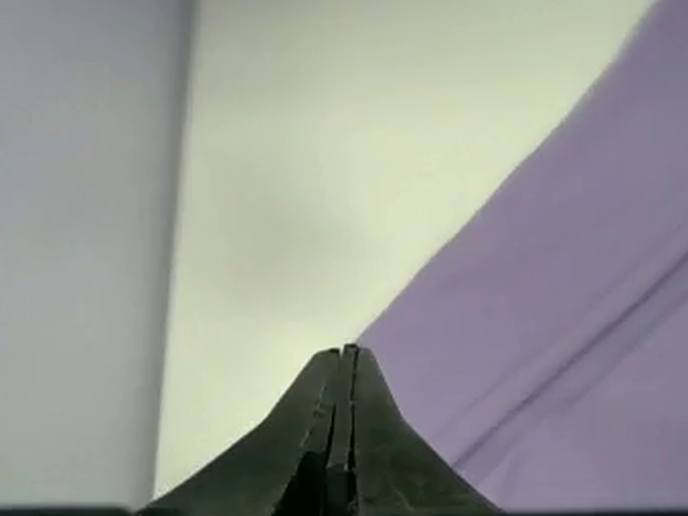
Kindly provide the distance between point 561,444 and point 314,266.
a. 39 centimeters
b. 26 centimeters
c. 59 centimeters
Answer:
b
What's the z-distance of point 347,290 from the camera?
a. 55 centimeters
b. 16 centimeters
c. 24 centimeters
d. 36 centimeters
Answer:
a
Work out which of point 229,336 and point 549,421 is closer to the camera.
a. point 549,421
b. point 229,336
Answer:
a
Estimate the distance from the camera to point 561,444.
a. 76 centimeters
b. 19 centimeters
c. 154 centimeters
d. 38 centimeters
Answer:
d
Tell me the distance from the viewpoint to point 314,266.
a. 123 centimeters
b. 85 centimeters
c. 59 centimeters
d. 177 centimeters
Answer:
c
